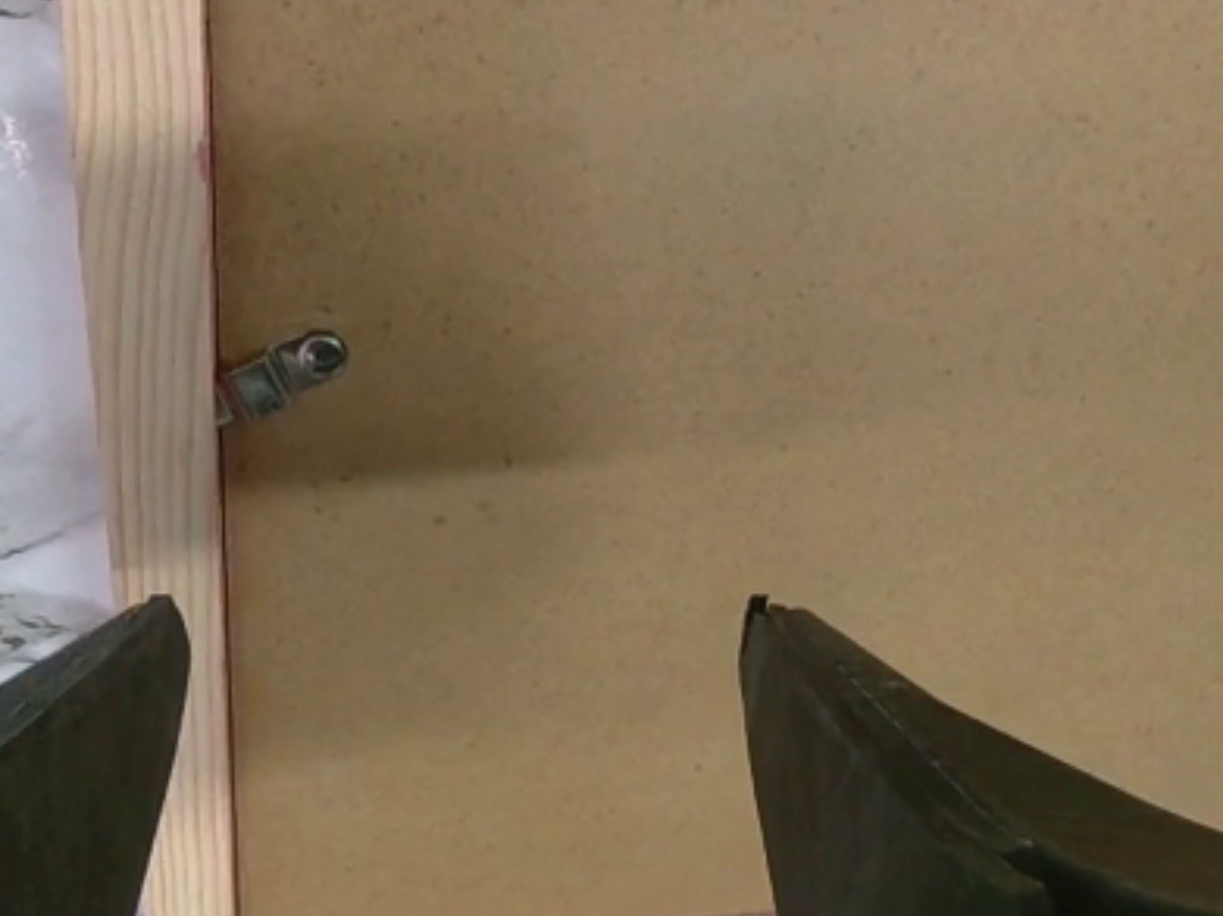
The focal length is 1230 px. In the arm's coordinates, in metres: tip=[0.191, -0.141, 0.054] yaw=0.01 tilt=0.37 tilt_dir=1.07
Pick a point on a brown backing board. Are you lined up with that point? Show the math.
Brown backing board: at (896, 173)
Where the gripper would land: (425, 448)
Error right in the image: about 0.071 m
Error up in the image: about 0.039 m
Image right, in the arm's axes = (cos(yaw), sin(yaw)) = (cos(0.01), sin(0.01)) = (1.000, 0.010)
Image up, in the arm's axes = (-sin(yaw), cos(yaw)) = (-0.010, 1.000)
Move = error right * image right + error up * image up = 0.071 * (1.000, 0.010) + 0.039 * (-0.010, 1.000) = (0.071, 0.040) m
New position = tip + move = (0.191, -0.141) + (0.071, 0.040) = (0.262, -0.101) m
Distance to move = sqrt(0.071^2 + 0.040^2) = 0.081 m
Lined up (within 0.02 m)? 0.081 >= 0.02, so no
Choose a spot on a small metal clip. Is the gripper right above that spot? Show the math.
Small metal clip: at (261, 382)
Where the gripper would land: (425, 448)
Error right in the image: about -0.023 m
Error up in the image: about 0.014 m
Image right, in the arm's axes = (cos(yaw), sin(yaw)) = (cos(0.01), sin(0.01)) = (1.000, 0.010)
Image up, in the arm's axes = (-sin(yaw), cos(yaw)) = (-0.010, 1.000)
Move = error right * image right + error up * image up = -0.023 * (1.000, 0.010) + 0.014 * (-0.010, 1.000) = (-0.023, 0.014) m
New position = tip + move = (0.191, -0.141) + (-0.023, 0.014) = (0.168, -0.127) m
Distance to move = sqrt((-0.023)^2 + 0.014^2) = 0.027 m
Lined up (within 0.02 m)? 0.027 >= 0.02, so no
